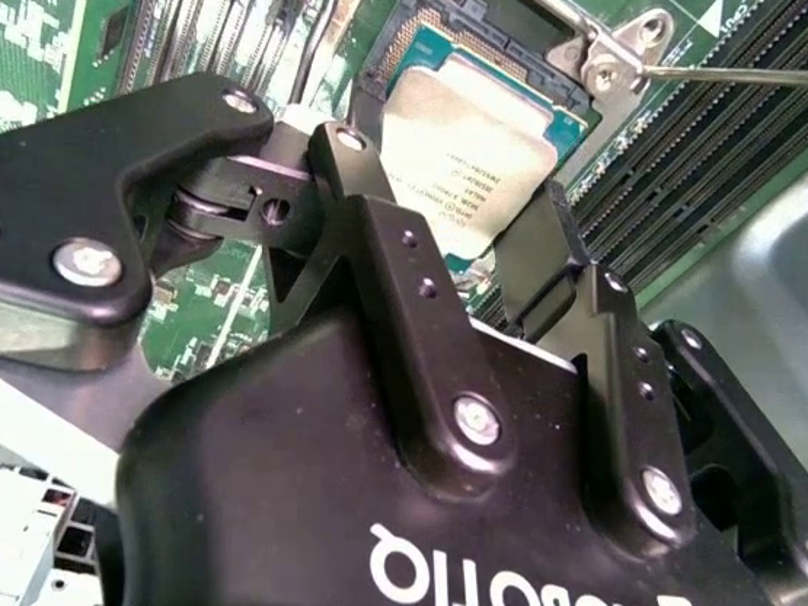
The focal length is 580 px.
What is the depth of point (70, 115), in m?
0.073
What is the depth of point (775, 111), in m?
0.142
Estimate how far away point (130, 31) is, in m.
0.129
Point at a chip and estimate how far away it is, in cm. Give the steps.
Position in the image: (485, 130)
Edge pixels: (384, 106), (527, 202)
Size in pixels = sqrt((527 - 384)^2 + (202 - 106)^2) = 172 px
Physical size: about 4.0 cm
Depth = focal length * physical size / size in pixels = 580 * 4.0 / 172 = 13.5 cm
